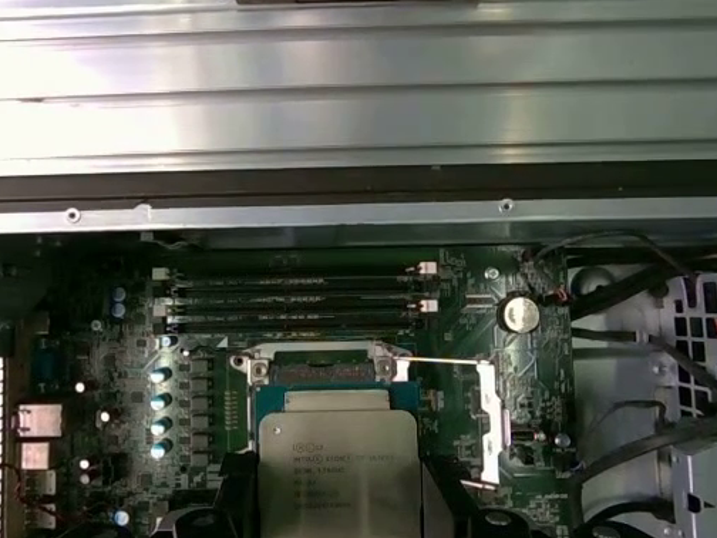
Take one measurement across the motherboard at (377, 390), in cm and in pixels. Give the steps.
True size ≈ 30.5 cm
Edges: (31, 388), (574, 392)
Apparent size = √((574 − 31)² + (392 − 388)²) = 543 px
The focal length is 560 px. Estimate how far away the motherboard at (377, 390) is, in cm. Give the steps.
Distance from the camera = focal length × true size / apparent size = 560 × 30.5 / 543 = 31.5 cm
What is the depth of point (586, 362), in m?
0.333
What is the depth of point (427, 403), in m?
0.317
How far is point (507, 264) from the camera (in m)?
0.324
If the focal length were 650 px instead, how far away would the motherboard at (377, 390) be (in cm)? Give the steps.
Distance from the camera = focal length × true size / apparent size = 650 × 30.5 / 543 = 36.5 cm
